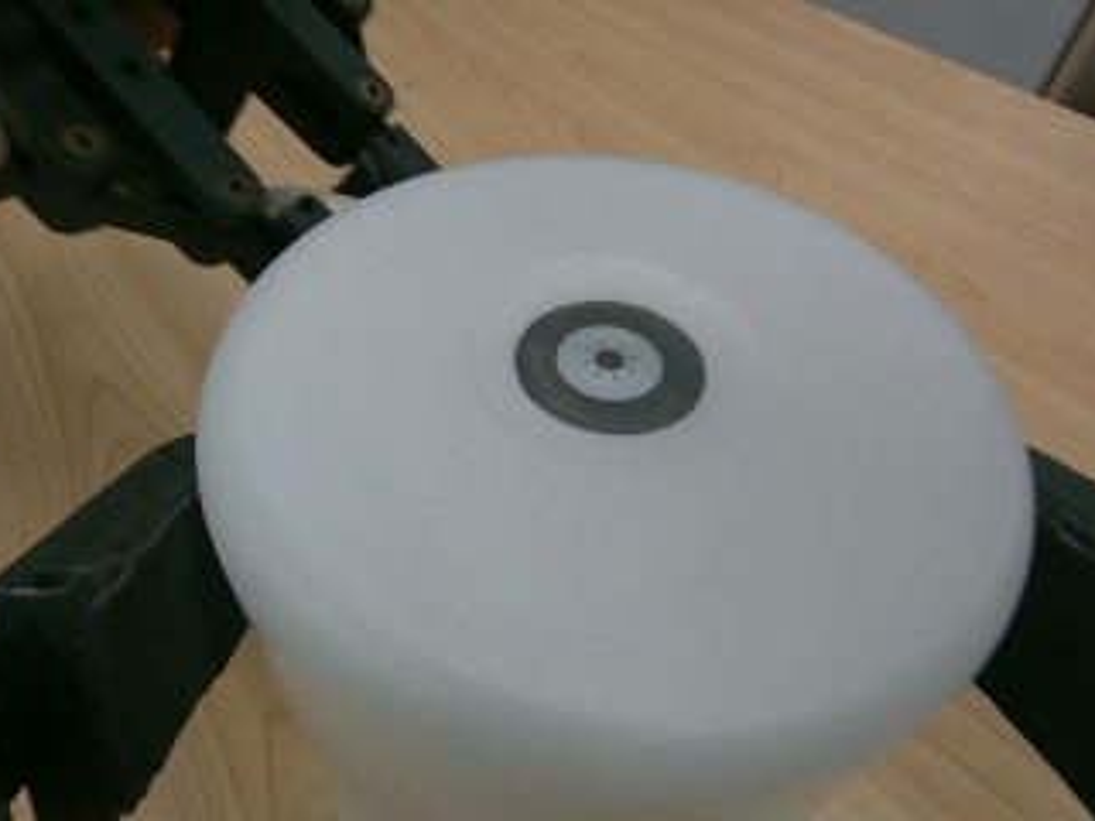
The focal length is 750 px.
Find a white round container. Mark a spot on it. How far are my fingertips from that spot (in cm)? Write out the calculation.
Where the fingertips would meet: at (574, 453), depth ~ 11.2 cm
White round container: at (614, 473), depth ~ 6.3 cm
Forward = object depth - fingertip depth = 6.3 - 11.2 = -4.9 cm
Right of the fingertips ~ -0.1 cm
Down from the fingertips ~ -0.1 cm
Straight-line distance = sqrt(forward**2 + right**2 + down**2) = sqrt((-4.9)**2 + (-0.1)**2 + (-0.1)**2) = 4.9 cm
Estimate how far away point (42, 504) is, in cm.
20.2
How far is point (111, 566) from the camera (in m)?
0.062
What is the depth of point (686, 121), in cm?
36.5
